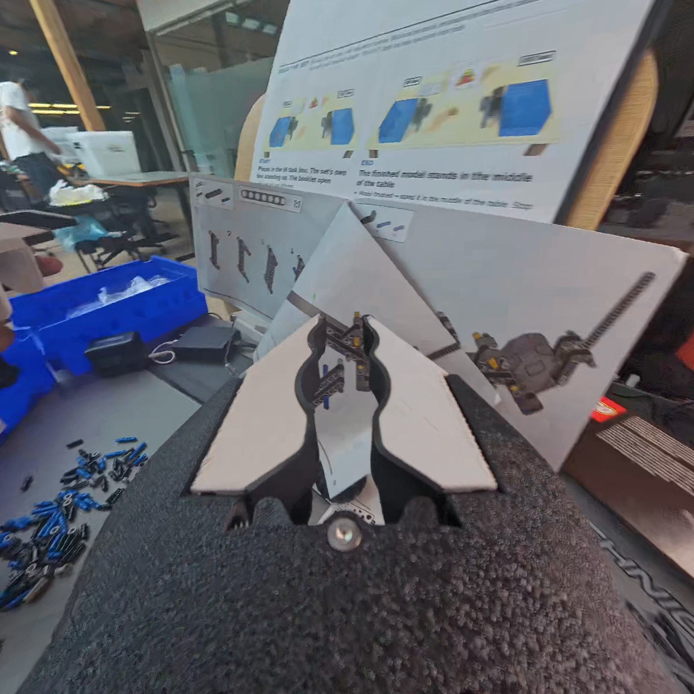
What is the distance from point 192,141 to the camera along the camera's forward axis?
4.949 metres

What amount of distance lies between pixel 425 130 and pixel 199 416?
21.1cm

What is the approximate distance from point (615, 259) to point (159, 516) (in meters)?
0.196

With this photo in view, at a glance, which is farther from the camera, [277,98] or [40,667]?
[277,98]

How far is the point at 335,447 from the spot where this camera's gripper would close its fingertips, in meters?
0.114

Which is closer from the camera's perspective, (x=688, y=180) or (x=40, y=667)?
(x=40, y=667)

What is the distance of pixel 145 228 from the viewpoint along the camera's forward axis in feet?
10.600

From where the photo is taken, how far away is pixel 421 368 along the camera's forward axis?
99mm

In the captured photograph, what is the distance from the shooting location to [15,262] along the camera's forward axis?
0.760 ft

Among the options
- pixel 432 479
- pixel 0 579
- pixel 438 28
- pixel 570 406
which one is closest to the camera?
pixel 432 479

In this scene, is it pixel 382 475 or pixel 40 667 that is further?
pixel 382 475

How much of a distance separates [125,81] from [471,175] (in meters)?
7.553

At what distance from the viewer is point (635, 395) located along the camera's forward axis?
1306 millimetres

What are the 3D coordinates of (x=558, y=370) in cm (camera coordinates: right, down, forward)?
(11.2, 1.2, 15.4)

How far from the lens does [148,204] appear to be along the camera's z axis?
10.091ft

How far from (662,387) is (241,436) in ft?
6.380

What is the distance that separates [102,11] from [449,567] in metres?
7.532

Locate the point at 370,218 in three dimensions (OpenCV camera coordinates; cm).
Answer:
(1.7, -9.1, 20.6)

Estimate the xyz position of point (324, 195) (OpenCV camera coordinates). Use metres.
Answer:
(-0.018, -0.123, 0.236)

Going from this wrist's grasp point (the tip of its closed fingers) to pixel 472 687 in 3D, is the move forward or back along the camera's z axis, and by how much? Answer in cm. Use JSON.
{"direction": "back", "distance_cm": 11.6}

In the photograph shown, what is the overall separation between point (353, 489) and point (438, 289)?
0.733ft

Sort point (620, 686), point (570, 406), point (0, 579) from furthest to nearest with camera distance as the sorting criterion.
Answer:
point (0, 579) > point (570, 406) > point (620, 686)

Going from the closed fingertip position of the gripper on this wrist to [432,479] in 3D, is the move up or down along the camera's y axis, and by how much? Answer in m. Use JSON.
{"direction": "down", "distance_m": 0.044}

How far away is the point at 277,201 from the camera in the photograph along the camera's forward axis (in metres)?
0.266

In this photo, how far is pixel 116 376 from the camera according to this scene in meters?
0.506

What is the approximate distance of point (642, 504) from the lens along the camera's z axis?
0.528 feet

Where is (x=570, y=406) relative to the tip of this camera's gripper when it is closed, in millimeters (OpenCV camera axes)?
(119, 46, 3)
